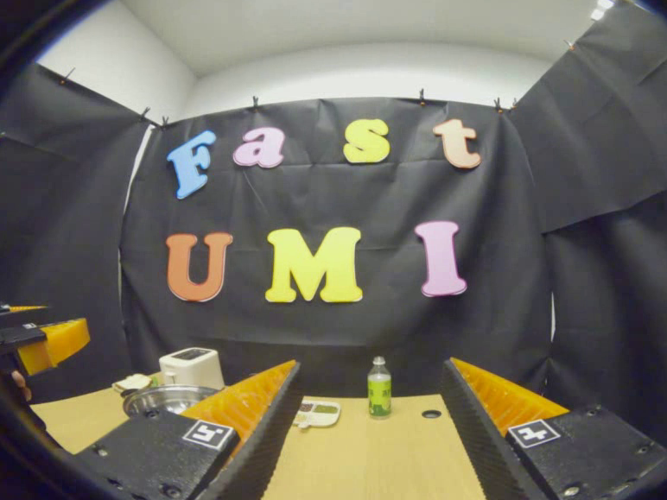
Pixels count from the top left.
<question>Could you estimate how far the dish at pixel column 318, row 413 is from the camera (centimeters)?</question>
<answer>Estimated at 65 centimeters.</answer>
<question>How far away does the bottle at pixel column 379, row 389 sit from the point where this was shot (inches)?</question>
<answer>Looks like 25 inches.</answer>
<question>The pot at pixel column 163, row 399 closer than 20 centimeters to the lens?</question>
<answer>no</answer>
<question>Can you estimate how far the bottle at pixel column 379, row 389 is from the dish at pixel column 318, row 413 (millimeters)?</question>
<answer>About 201 millimeters apart.</answer>
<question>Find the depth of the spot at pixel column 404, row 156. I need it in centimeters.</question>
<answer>Close to 106 centimeters.</answer>
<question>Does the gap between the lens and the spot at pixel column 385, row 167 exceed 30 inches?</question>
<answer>yes</answer>
